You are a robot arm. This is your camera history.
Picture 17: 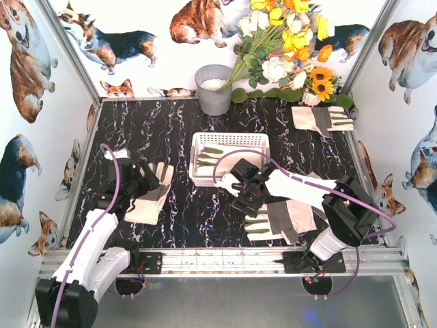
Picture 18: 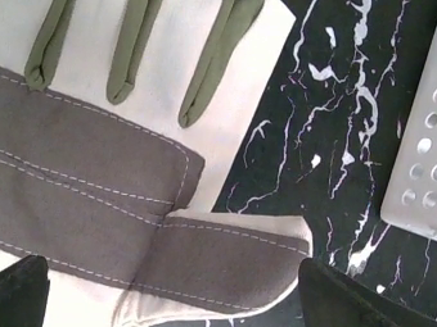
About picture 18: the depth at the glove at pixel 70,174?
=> The depth is 22.4 cm.
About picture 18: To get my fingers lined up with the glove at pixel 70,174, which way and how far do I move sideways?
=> For the glove at pixel 70,174: 4.7 cm left.
